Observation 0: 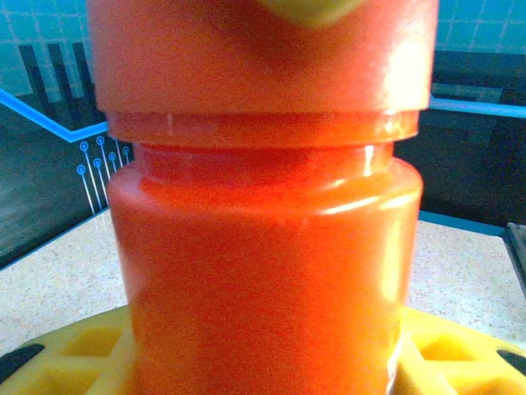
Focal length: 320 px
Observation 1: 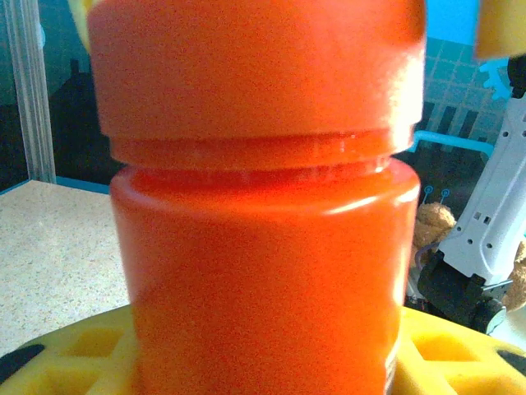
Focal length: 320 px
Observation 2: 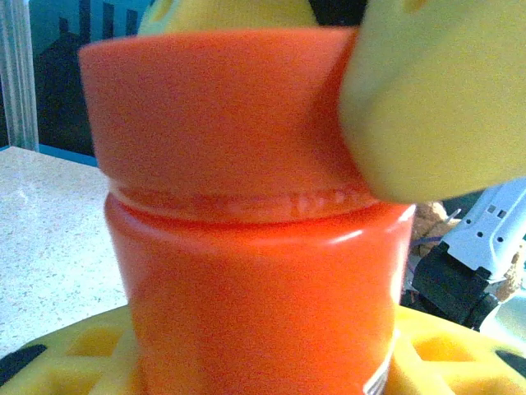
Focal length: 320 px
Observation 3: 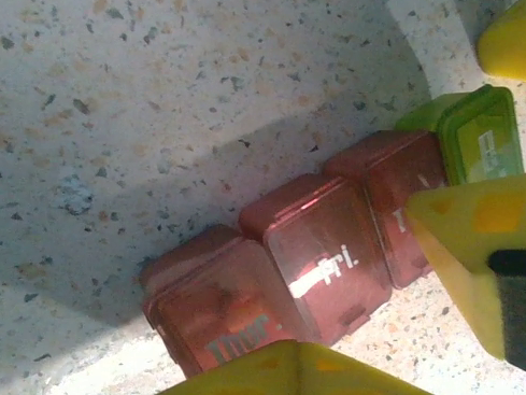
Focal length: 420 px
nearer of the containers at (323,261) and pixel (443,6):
the containers at (323,261)
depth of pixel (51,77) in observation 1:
64.4 centimetres
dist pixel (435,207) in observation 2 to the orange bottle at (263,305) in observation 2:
64.0 centimetres
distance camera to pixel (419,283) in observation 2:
39.6 centimetres
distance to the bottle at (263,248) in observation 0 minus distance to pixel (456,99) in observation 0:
-50.8 centimetres
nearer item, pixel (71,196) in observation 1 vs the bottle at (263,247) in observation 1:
the bottle at (263,247) in observation 1
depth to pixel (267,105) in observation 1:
4.1 centimetres
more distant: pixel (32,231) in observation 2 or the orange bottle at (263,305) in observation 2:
pixel (32,231) in observation 2
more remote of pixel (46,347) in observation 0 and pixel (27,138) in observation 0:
pixel (27,138) in observation 0
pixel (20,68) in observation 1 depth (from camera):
61.5 centimetres
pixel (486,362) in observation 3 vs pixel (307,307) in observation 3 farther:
pixel (486,362) in observation 3
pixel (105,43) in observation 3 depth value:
9.4 centimetres
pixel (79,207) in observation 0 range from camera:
60.1 centimetres
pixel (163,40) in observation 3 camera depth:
9.9 centimetres
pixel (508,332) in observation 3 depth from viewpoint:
8.1 centimetres
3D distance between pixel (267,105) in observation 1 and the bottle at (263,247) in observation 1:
1.9 centimetres
